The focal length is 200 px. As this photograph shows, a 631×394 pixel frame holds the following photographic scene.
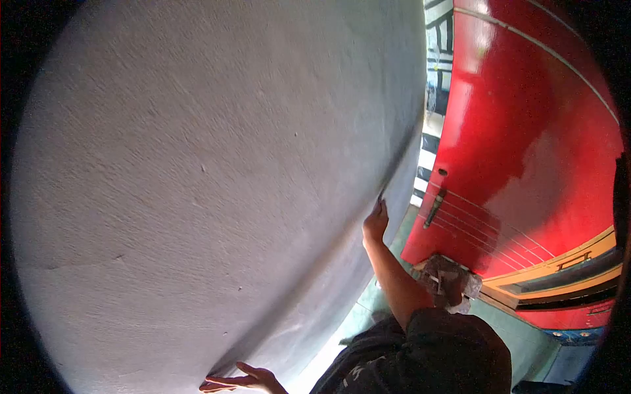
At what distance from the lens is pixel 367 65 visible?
25.5 centimetres

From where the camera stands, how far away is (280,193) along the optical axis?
235mm

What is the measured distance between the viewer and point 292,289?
381 millimetres

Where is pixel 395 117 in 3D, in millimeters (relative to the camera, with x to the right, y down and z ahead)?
(193, -222, 453)

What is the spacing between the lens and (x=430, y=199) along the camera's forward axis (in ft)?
1.61

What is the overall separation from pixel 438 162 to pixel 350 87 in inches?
8.81

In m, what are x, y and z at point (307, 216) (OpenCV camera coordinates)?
(-0.019, 0.018, 0.307)

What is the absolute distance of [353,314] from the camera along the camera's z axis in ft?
4.29

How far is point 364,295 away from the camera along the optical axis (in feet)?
4.30

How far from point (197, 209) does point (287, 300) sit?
311mm

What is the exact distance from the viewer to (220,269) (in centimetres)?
19.7

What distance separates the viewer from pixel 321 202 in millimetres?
326

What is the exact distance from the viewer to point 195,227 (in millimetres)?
153

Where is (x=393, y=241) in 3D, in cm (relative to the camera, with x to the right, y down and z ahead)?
(56.6, 28.5, 146.2)

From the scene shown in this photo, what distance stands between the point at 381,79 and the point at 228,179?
32.2 centimetres
